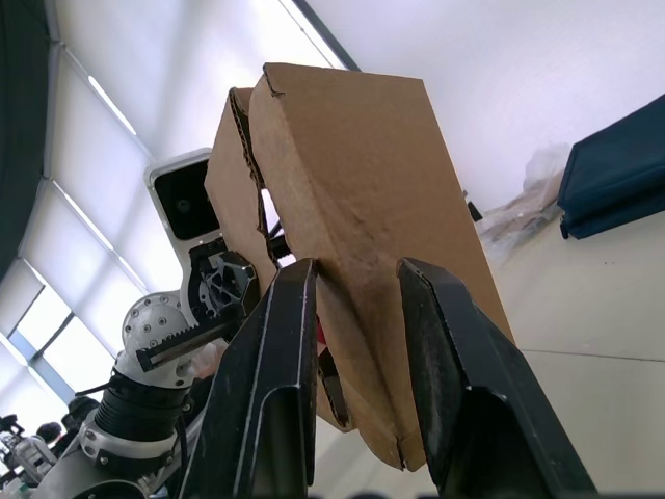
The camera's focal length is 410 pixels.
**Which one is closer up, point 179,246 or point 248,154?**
point 248,154

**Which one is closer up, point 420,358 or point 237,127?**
point 420,358

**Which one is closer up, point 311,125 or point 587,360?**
point 311,125

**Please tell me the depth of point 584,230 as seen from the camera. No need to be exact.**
469 mm

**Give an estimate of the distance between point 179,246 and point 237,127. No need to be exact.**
124 mm

